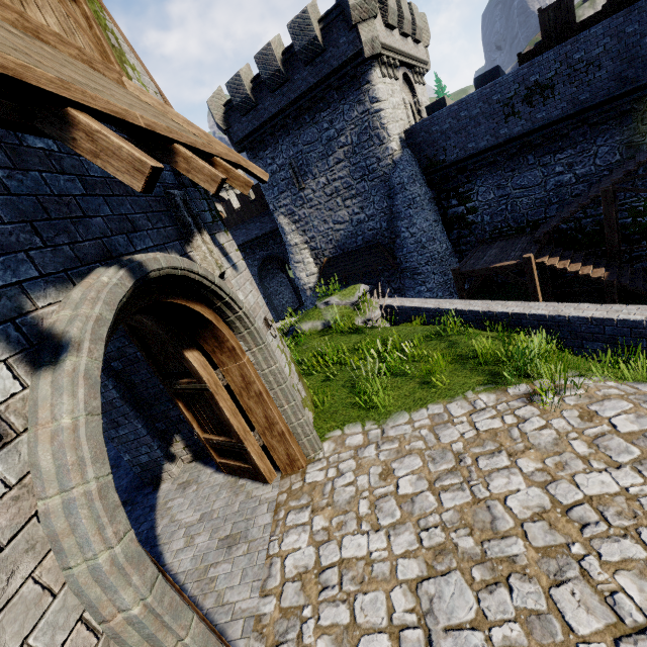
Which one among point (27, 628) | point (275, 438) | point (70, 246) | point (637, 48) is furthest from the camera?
point (637, 48)

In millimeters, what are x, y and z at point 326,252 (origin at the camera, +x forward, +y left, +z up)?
(22547, -176, 4967)

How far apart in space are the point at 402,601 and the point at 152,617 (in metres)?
2.53

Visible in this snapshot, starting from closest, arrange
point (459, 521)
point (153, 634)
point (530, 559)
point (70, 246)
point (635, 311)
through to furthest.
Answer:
1. point (153, 634)
2. point (70, 246)
3. point (530, 559)
4. point (459, 521)
5. point (635, 311)

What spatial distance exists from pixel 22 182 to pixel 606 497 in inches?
230

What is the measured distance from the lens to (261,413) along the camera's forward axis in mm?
5078

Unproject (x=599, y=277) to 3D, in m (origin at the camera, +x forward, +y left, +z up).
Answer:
(12.07, -10.32, 1.72)

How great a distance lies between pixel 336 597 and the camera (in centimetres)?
349

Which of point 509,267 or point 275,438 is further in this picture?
point 509,267

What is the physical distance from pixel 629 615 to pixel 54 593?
13.1 feet

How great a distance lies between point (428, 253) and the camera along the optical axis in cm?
1841

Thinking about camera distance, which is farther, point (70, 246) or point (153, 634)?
point (70, 246)

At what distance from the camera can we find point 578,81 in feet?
42.8

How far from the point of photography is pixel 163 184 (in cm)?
423

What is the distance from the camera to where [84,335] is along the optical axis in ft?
6.59

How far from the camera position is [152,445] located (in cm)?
641

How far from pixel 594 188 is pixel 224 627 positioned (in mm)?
17543

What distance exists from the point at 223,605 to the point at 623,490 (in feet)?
15.2

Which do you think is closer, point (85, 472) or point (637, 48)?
point (85, 472)

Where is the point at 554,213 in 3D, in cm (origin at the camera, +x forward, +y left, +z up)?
(1612, -1151, 547)

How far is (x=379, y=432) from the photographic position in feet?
18.0

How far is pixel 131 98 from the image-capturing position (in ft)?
12.0

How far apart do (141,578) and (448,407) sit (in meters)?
4.76
